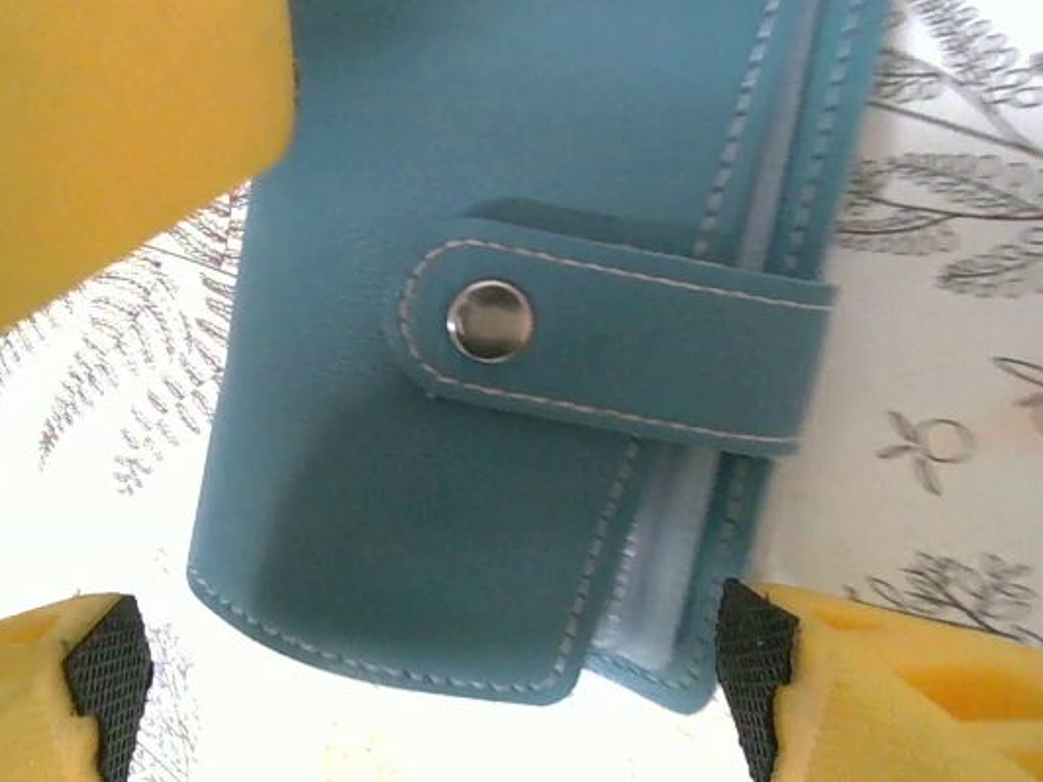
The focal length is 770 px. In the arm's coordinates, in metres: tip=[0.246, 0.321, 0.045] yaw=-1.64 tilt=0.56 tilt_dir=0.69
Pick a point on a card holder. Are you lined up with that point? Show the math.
Card holder: pixel (532, 298)
Spot straight below the gripper: (450, 606)
Offset right in the picture ≈ 0.012 m
Offset up in the picture ≈ 0.040 m
Picture right, in the arm's axes = (cos(yaw), sin(yaw)) = (cos(-1.64), sin(-1.64)) = (-0.069, -0.998)
Picture up, in the arm's axes = (-sin(yaw), cos(yaw)) = (0.998, -0.069)
Move = offset right * picture right + offset up * picture up = 0.012 * (-0.069, -0.998) + 0.040 * (0.998, -0.069) = (0.039, -0.015) m
Goal = tip + move = (0.246, 0.321) + (0.039, -0.015) = (0.285, 0.306) m
Distance to move = sqrt(0.039^2 + (-0.015)^2) = 0.042 m
Lined up (within 0.02 m)? 0.042 >= 0.02, so no
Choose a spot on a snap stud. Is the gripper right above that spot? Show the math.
Snap stud: pixel (489, 314)
Spot straight below the gripper: (450, 606)
Offset right in the picture ≈ 0.007 m
Offset up in the picture ≈ 0.038 m
Picture right, in the arm's axes = (cos(yaw), sin(yaw)) = (cos(-1.64), sin(-1.64)) = (-0.069, -0.998)
Picture up, in the arm's axes = (-sin(yaw), cos(yaw)) = (0.998, -0.069)
Move = offset right * picture right + offset up * picture up = 0.007 * (-0.069, -0.998) + 0.038 * (0.998, -0.069) = (0.037, -0.010) m
Goal = tip + move = (0.246, 0.321) + (0.037, -0.010) = (0.283, 0.311) m
Distance to move = sqrt(0.037^2 + (-0.010)^2) = 0.038 m
Lined up (within 0.02 m)? 0.038 >= 0.02, so no
